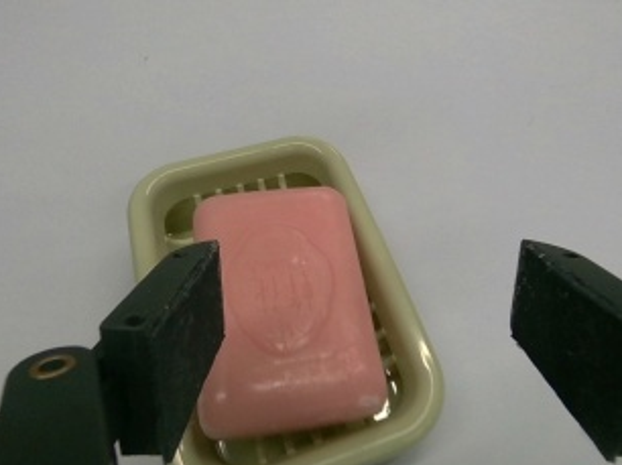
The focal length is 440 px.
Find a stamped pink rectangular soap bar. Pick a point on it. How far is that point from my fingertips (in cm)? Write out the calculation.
Where the fingertips would meet: at (358, 273), depth ~ 11.4 cm
Stamped pink rectangular soap bar: at (291, 309), depth ~ 13.1 cm
Forward = object depth - fingertip depth = 13.1 - 11.4 = 1.7 cm
Right of the fingertips ~ -1.8 cm
Down from the fingertips ~ 1.2 cm
Total distance = sqrt(forward**2 + right**2 + down**2) = sqrt(1.7**2 + (-1.8)**2 + 1.2**2) = 2.8 cm
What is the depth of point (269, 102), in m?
0.233
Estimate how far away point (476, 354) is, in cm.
17.1
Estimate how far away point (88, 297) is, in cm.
17.7
